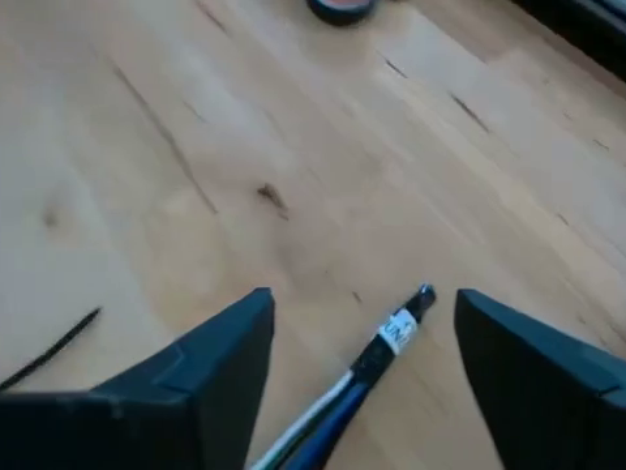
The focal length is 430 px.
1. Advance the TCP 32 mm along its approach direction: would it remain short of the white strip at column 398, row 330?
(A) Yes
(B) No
A
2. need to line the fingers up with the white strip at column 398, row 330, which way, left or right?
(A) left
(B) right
B
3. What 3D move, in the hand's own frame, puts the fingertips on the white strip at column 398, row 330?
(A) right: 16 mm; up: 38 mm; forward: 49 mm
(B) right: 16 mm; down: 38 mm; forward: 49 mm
B
